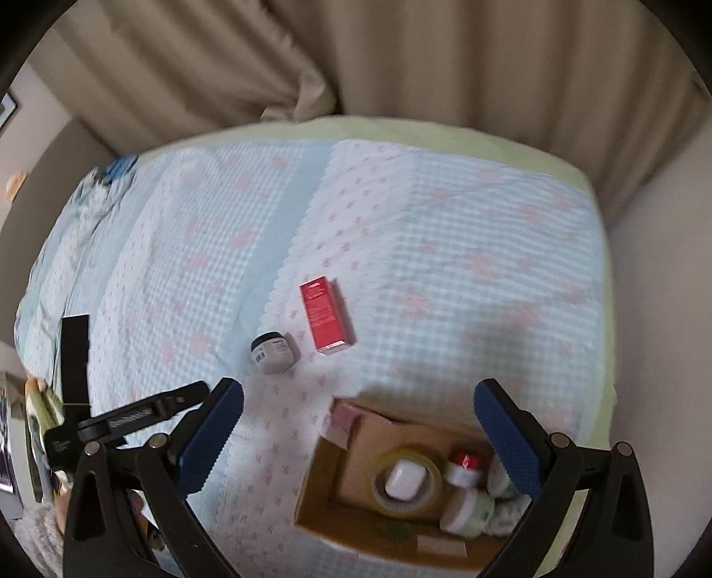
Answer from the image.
[request] Held up as a printed transparency and seen from its printed side, which side of the tape roll at (435,495) would the black lid at (266,338) be on, left or right?
[reply] left
[request] In which direction, left or right, would the red-lidded jar at (464,465) travel across the frame if it were brought toward the middle?
[reply] left
[request] If the camera panned left, would the red-lidded jar at (464,465)'s distance from the centre of the view grow?
[reply] yes
